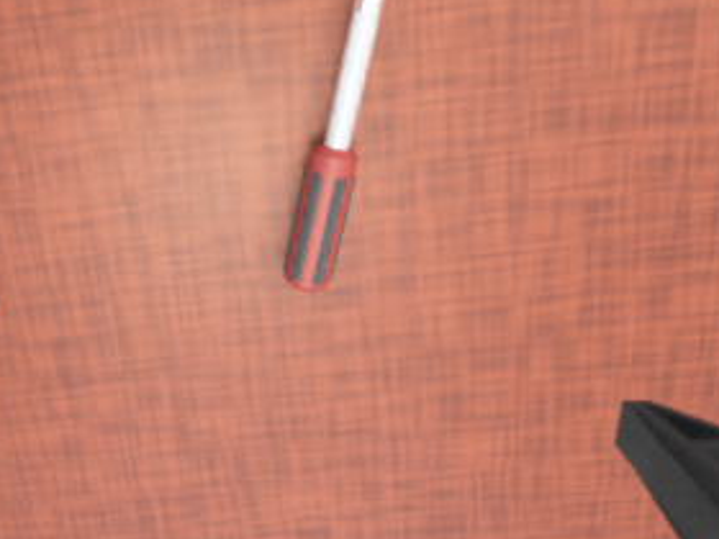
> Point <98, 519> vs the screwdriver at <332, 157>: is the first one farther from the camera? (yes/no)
yes
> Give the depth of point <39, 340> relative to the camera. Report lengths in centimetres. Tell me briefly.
In this image, the depth of point <39, 340> is roughly 29.8 centimetres.
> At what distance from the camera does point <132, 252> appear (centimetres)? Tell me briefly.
The camera sees point <132, 252> at a depth of 28.9 centimetres.
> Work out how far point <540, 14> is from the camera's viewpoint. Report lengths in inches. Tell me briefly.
Looking through the camera, point <540, 14> is about 11.0 inches away.
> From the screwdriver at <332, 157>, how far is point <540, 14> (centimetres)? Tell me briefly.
Straight-line distance, the screwdriver at <332, 157> to point <540, 14>: 9.2 centimetres.
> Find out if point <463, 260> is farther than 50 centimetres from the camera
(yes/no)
no
